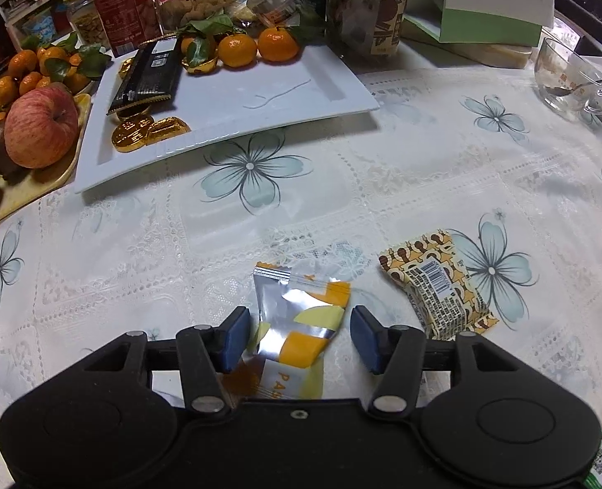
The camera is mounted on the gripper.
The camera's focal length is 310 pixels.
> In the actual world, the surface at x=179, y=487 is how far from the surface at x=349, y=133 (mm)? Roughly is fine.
246
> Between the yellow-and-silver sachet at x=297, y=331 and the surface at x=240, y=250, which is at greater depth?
surface at x=240, y=250
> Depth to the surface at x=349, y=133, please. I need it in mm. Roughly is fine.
237
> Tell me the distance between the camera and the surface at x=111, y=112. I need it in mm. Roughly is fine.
231
